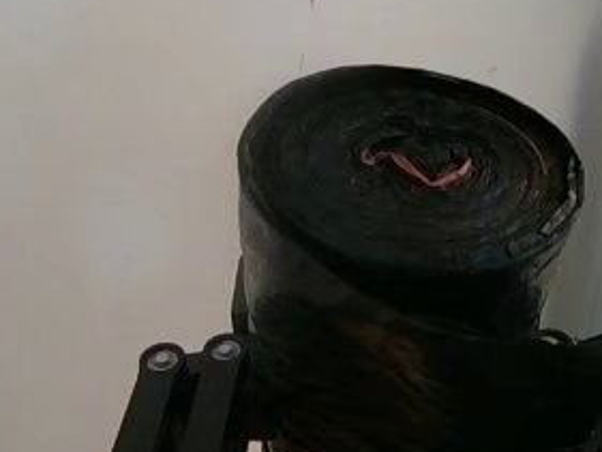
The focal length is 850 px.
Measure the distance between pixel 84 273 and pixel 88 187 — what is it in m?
0.03

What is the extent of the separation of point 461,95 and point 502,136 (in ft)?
0.04

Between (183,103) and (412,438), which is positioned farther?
(183,103)

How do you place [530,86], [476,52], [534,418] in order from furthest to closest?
[530,86] > [476,52] > [534,418]

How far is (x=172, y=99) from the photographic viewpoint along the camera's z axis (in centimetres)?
31.7

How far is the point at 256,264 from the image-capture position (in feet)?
0.48

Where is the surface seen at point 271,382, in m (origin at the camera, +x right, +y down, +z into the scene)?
(-0.005, 0.028, 0.153)

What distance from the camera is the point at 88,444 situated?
32.5 cm

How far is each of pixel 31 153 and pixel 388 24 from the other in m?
0.22

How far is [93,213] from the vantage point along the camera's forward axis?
0.974 feet

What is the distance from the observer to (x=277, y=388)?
151 mm

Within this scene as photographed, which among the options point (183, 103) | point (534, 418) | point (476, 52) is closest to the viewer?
point (534, 418)

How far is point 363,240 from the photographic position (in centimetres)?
13.3

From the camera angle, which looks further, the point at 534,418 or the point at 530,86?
the point at 530,86

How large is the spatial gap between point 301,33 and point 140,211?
4.36 inches

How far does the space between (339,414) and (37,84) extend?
0.16m

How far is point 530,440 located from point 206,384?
58mm

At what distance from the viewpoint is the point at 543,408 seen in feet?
0.43

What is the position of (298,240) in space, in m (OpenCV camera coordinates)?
(0.000, 0.002, 0.136)

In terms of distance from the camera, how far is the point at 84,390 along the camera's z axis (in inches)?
12.43

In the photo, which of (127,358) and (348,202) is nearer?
(348,202)

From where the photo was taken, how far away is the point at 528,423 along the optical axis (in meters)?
0.13

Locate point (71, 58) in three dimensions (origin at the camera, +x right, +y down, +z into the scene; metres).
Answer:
(-0.072, -0.053, 0.270)
